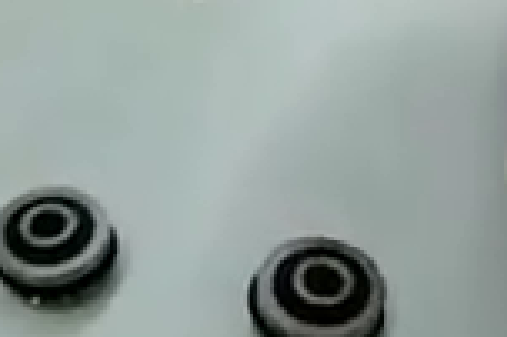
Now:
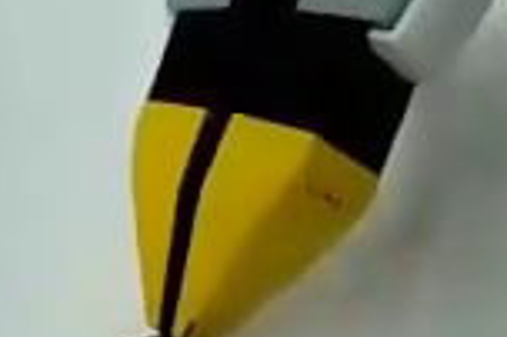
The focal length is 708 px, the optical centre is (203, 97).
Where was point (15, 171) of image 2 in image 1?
[211, 124]
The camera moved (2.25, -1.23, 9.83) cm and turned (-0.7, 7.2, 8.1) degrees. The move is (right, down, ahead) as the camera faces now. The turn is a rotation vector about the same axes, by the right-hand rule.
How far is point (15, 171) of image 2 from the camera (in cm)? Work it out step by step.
Match in image 1: (211, 124)
Lens distortion: too large to triangulate
Depth ≈ 20.4 cm
